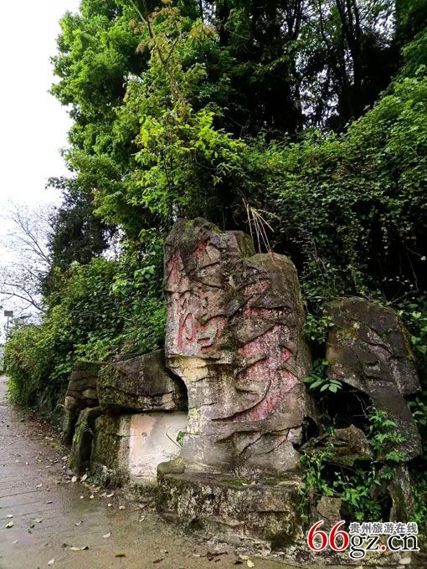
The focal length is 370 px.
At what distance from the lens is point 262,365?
3.81 metres

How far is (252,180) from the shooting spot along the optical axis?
560 cm

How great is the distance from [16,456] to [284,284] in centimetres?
544

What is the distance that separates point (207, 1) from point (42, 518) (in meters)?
13.8

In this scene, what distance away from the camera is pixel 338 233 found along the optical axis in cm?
506

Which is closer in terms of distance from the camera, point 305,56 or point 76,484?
point 76,484

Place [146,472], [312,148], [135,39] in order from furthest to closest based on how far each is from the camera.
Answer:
[135,39]
[312,148]
[146,472]

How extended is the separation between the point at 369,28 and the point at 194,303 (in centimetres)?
1179

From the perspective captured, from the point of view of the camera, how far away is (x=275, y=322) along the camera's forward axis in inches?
151

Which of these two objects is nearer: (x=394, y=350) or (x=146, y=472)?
(x=394, y=350)

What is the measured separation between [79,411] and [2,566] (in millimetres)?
3120

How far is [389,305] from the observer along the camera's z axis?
14.6ft

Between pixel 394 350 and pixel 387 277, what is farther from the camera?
pixel 387 277

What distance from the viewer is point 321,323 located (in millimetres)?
3922

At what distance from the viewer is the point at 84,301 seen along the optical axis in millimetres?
8211

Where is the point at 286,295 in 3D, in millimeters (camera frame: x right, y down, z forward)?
(779, 120, 3885)

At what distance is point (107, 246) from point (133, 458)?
1136 centimetres

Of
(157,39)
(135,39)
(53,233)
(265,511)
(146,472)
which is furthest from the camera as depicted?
(53,233)

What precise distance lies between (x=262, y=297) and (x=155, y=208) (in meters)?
3.13

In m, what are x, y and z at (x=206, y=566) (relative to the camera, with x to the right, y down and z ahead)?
(-0.06, 2.27, 2.94)

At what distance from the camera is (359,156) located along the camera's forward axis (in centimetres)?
568

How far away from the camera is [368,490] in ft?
10.6

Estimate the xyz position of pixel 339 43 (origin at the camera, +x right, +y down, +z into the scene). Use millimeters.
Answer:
(3913, -7474, 11344)
